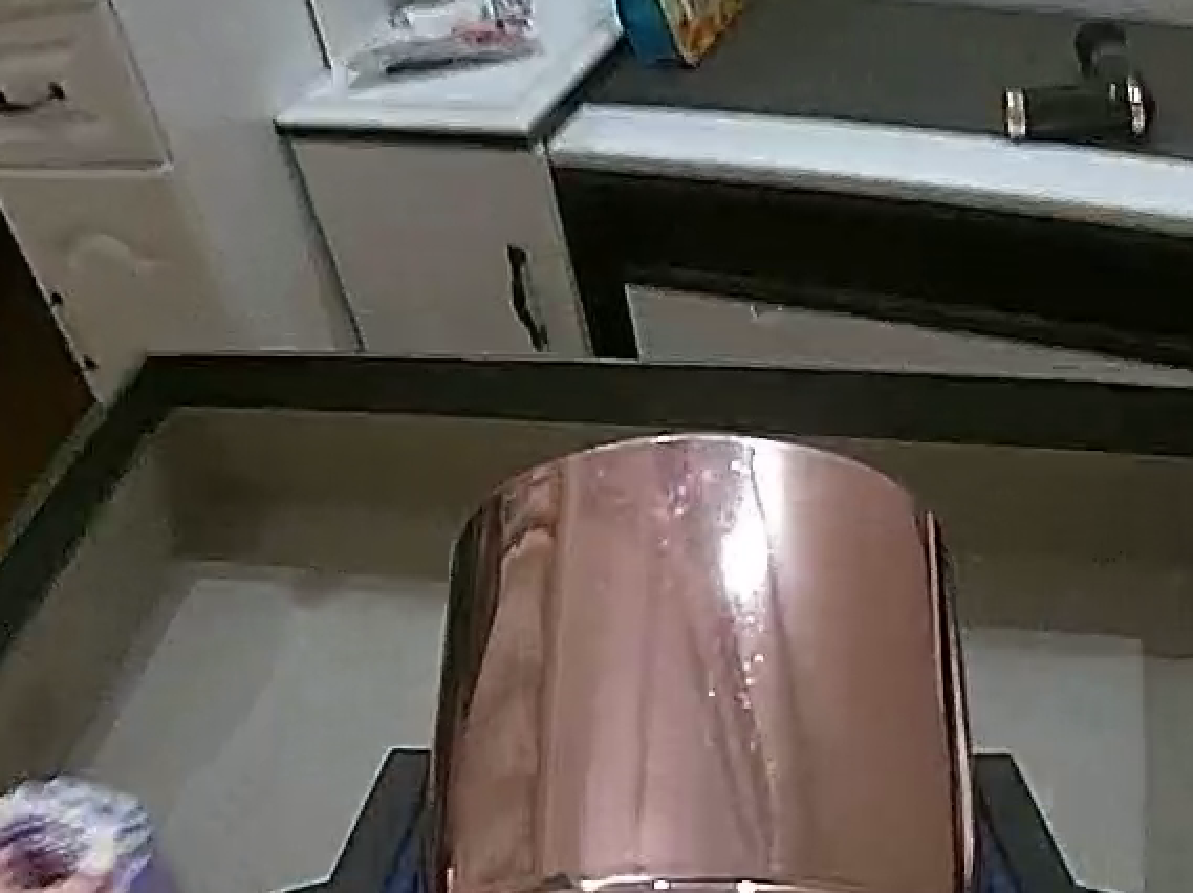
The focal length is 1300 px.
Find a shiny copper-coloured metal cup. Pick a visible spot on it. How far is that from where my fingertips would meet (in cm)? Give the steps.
Where the fingertips would meet: pixel (702, 822), depth ≈ 12.9 cm
Shiny copper-coloured metal cup: pixel (699, 820), depth ≈ 8.8 cm
Ahead = object depth - fingertip depth = 8.8 - 12.9 = -4.1 cm
Right of the fingertips ≈ -0.1 cm
Down from the fingertips ≈ -1.2 cm
Straight-line distance = √(ahead² + right² + down²) = √((-4.1)² + (-0.1)² + (-1.2)²) = 4.3 cm
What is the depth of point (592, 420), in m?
0.306
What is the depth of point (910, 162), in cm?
103.7
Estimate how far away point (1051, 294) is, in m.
1.051
